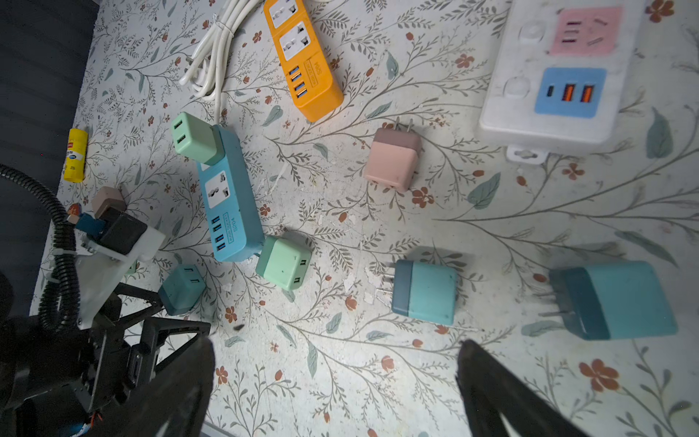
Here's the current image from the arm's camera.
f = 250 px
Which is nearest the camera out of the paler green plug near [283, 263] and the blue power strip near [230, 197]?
The paler green plug.

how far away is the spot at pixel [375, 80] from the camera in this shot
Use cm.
26.3 cm.

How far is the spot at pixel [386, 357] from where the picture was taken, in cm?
21.8 cm.

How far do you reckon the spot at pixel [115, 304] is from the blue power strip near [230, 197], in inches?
5.6 in.

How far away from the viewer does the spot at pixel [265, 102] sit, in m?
0.323 m.

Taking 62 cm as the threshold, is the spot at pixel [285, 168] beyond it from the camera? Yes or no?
No.

